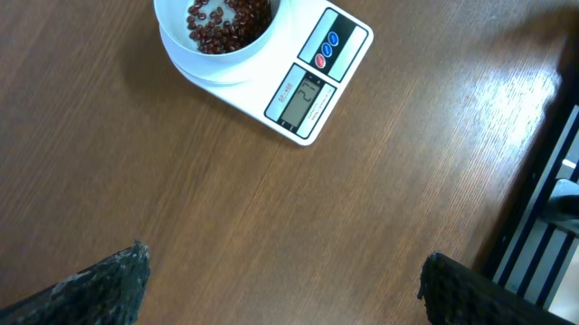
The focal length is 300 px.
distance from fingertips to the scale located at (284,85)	25 cm
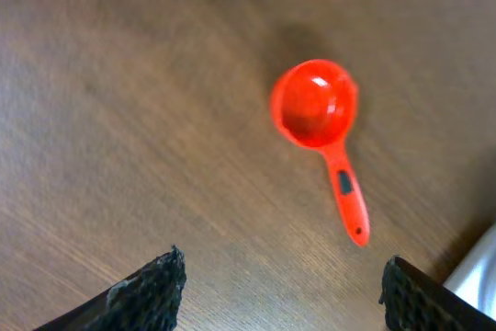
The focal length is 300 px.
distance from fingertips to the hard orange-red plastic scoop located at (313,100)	15 cm
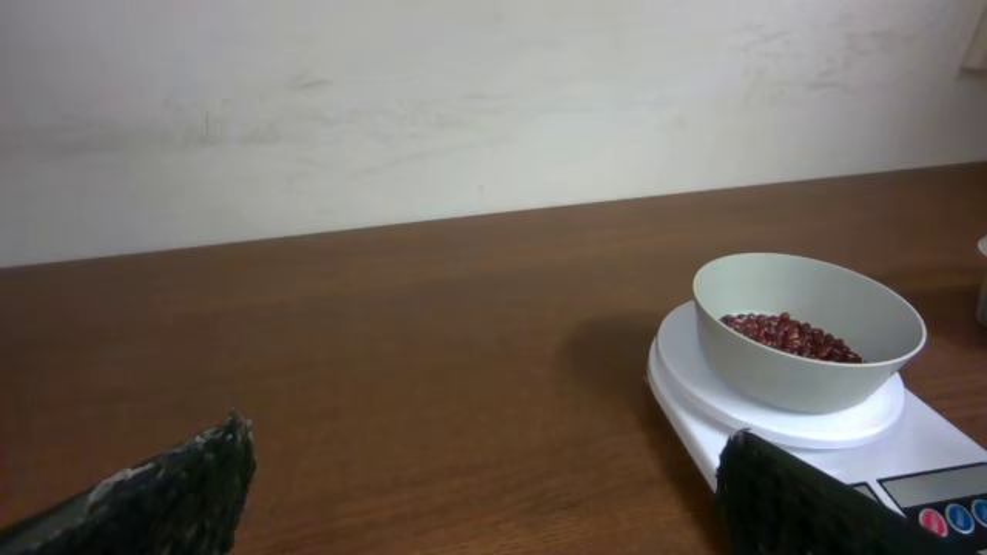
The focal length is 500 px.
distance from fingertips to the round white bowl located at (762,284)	32 cm
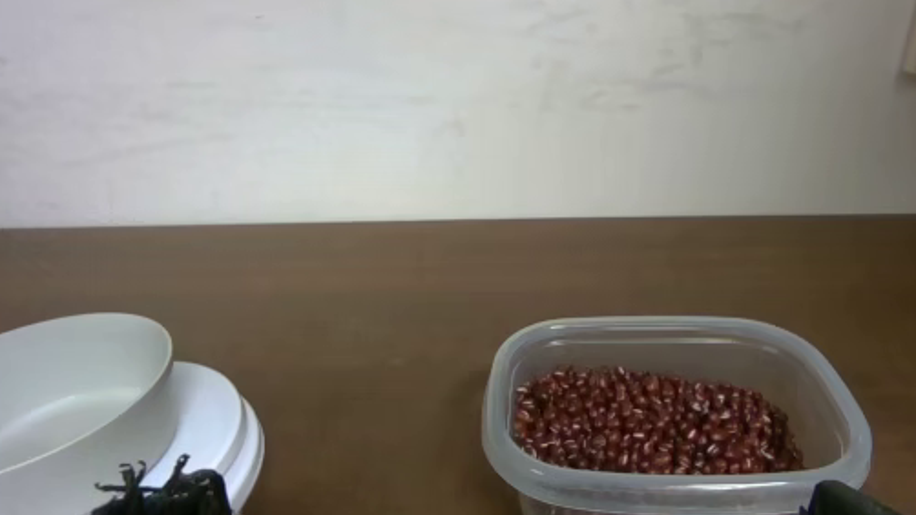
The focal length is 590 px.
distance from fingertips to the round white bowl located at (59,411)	33 cm
